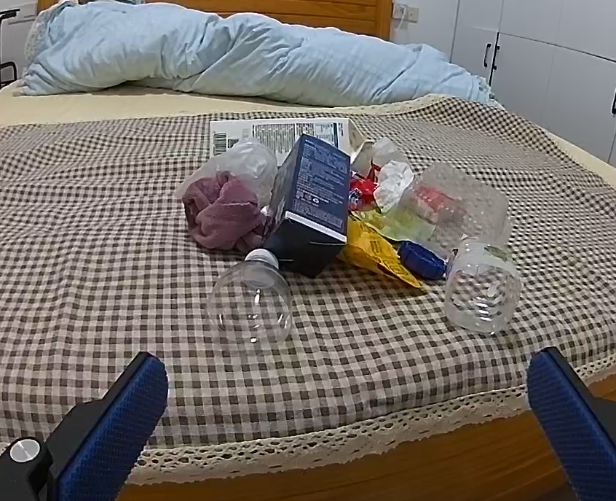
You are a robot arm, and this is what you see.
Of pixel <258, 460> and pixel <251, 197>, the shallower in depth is pixel <258, 460>.
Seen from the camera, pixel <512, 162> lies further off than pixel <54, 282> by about 45.0 cm.
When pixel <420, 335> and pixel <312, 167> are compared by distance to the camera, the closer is pixel <420, 335>.
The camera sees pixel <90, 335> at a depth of 32.8 cm.
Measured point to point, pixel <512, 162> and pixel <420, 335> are 61.9 cm apart.
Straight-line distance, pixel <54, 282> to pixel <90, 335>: 9.3 cm.
